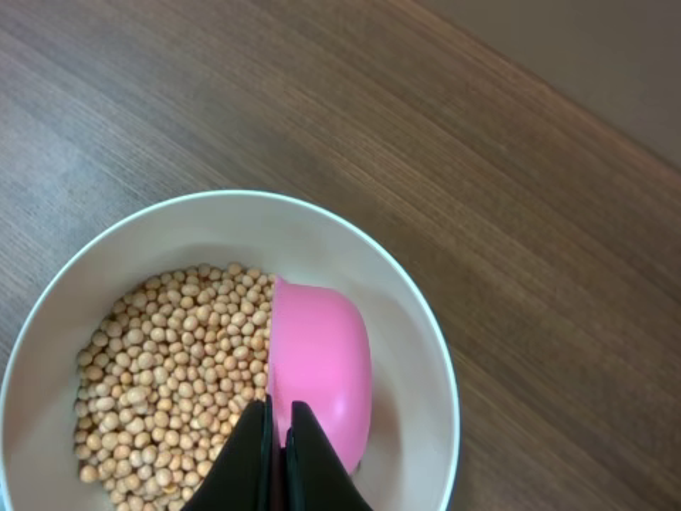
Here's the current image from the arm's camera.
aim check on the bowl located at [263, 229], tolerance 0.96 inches yes
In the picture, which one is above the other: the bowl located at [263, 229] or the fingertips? the bowl located at [263, 229]
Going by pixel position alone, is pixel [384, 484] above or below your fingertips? below
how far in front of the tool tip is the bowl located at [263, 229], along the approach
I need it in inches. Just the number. 5.0
